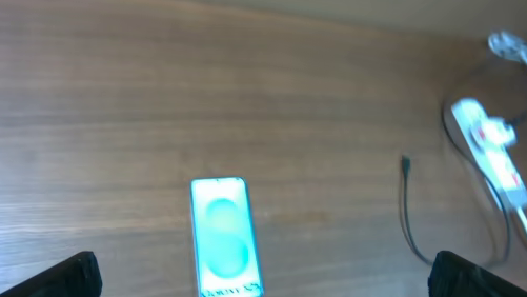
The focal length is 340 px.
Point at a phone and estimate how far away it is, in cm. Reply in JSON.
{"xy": [226, 249], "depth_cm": 39.7}
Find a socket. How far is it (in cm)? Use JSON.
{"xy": [506, 43], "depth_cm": 79.9}
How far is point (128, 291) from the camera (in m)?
0.349
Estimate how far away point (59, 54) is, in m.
0.449
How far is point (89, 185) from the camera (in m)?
0.385
